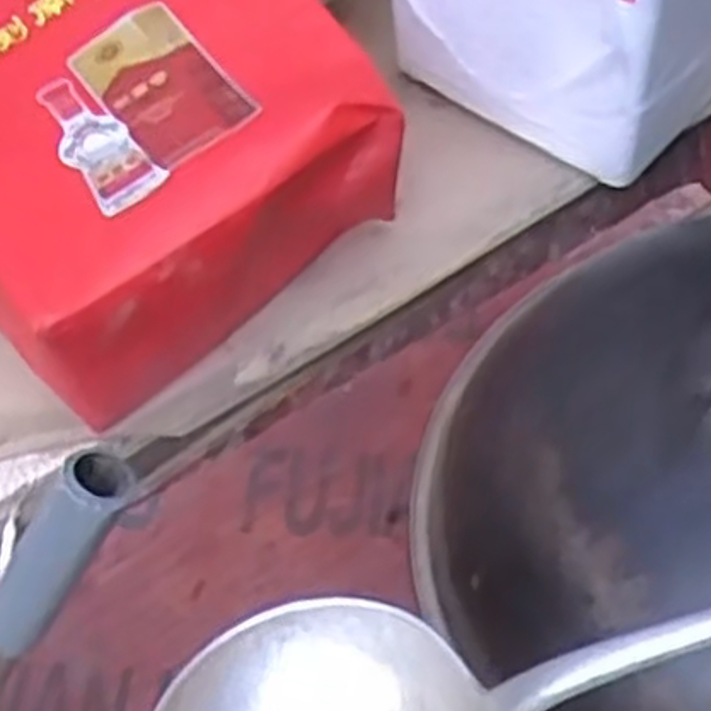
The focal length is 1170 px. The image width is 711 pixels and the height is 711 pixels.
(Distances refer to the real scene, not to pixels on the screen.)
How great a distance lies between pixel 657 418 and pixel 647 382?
0.063 ft

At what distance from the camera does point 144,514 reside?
2.097 ft

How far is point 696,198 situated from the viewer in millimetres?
733

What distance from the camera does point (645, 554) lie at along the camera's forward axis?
488mm

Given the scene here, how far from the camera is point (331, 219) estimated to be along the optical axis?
2.906 ft

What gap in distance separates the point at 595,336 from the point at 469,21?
0.44m

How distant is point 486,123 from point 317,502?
0.48 m

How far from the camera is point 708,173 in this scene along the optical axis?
41.92 inches

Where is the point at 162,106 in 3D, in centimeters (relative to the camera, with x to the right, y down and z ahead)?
(-13.4, -17.4, 82.9)

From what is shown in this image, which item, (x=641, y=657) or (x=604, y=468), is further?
(x=604, y=468)

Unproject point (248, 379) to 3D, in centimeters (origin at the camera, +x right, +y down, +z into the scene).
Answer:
(-7.8, 1.7, 86.1)

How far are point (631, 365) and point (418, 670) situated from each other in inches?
7.27

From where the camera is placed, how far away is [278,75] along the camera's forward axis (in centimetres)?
80.3

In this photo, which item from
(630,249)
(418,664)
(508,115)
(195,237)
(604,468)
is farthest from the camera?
(508,115)

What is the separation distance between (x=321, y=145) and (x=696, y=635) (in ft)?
1.61

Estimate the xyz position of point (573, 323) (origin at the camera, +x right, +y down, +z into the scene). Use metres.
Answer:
(0.107, -0.016, 0.567)

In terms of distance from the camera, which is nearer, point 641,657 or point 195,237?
point 641,657

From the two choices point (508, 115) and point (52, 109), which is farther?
point (508, 115)

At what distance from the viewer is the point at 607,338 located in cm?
54.3

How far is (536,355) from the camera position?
0.57 m

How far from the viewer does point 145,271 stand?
28.80 inches

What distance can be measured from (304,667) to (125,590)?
19.4cm

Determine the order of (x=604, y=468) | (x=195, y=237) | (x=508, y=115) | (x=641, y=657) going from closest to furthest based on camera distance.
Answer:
1. (x=641, y=657)
2. (x=604, y=468)
3. (x=195, y=237)
4. (x=508, y=115)
